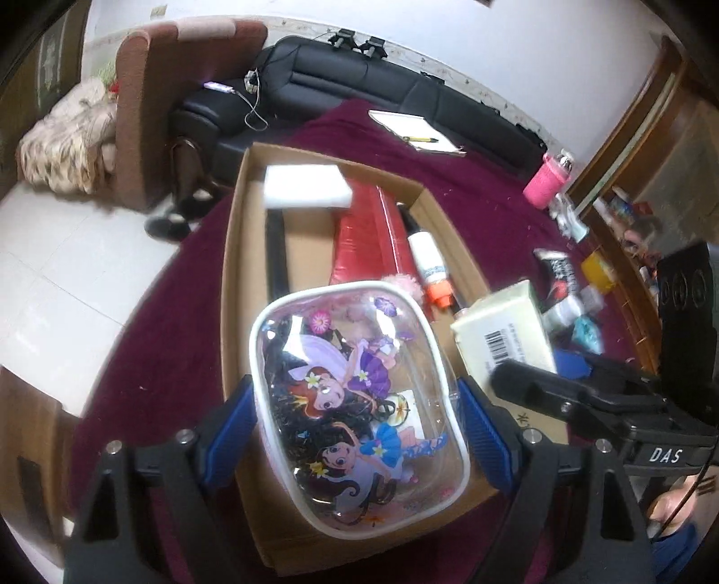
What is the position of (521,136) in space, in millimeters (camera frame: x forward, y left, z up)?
(1243, -995, 1016)

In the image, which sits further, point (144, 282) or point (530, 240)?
point (144, 282)

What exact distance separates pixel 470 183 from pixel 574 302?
0.33 meters

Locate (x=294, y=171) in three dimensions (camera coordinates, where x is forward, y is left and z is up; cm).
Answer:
(22.0, 5.7, 11.5)

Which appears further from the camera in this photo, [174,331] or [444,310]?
[444,310]

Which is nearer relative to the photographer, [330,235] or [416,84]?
[330,235]

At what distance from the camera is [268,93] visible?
1076 millimetres

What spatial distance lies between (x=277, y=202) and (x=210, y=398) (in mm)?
141

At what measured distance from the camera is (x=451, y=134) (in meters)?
1.27

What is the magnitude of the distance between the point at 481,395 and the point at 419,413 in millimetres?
24

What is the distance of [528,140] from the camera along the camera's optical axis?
4.105 feet

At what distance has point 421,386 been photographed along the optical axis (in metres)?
0.10

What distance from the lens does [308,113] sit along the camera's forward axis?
1.15 m

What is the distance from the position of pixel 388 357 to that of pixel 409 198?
25.4 cm

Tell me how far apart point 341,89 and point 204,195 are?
88.2 centimetres

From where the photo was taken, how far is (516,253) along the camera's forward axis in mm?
385

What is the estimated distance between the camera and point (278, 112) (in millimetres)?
1150

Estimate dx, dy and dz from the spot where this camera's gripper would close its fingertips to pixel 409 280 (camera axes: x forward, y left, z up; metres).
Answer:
(0.038, -0.032, 0.049)

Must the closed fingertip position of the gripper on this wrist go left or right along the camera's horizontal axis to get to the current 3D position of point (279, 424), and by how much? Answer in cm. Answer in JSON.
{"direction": "left", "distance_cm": 2.7}

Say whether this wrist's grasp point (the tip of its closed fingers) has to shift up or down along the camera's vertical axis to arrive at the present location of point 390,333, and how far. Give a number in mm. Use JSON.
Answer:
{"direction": "up", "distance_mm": 23}

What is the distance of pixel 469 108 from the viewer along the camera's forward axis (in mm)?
1183

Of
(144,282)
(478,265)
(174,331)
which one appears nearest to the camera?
(174,331)

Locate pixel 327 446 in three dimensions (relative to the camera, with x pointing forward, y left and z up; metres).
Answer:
(0.086, 0.011, -0.050)

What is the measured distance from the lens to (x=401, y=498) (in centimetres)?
8.3

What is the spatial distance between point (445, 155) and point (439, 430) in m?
0.60

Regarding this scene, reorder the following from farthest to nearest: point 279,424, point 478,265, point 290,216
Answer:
point 478,265 → point 290,216 → point 279,424

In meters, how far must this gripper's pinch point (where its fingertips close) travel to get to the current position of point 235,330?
0.07
